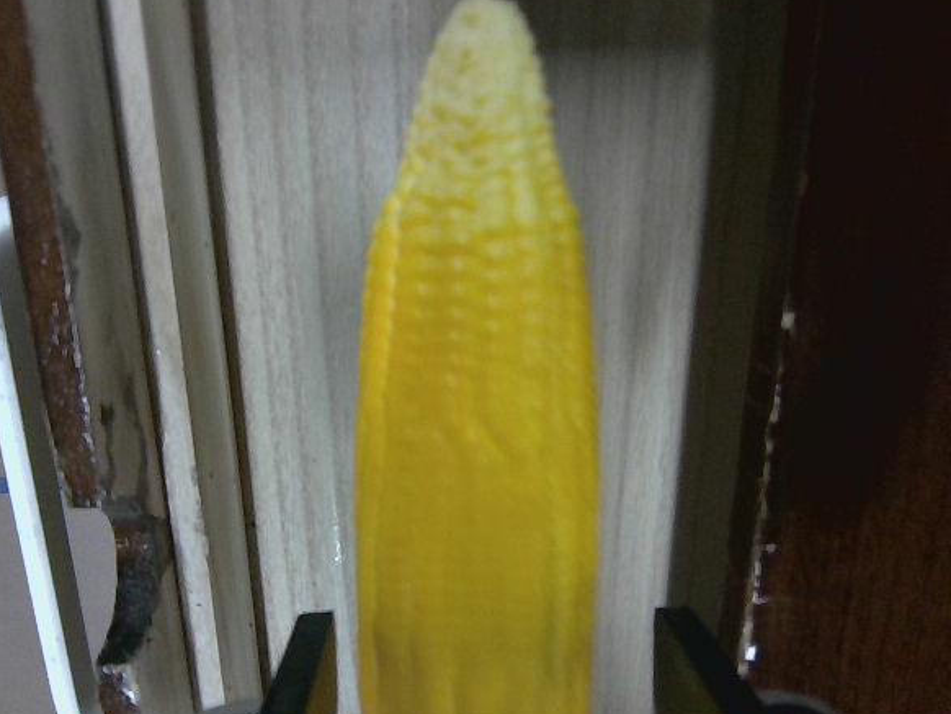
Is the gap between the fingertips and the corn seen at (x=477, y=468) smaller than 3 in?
yes

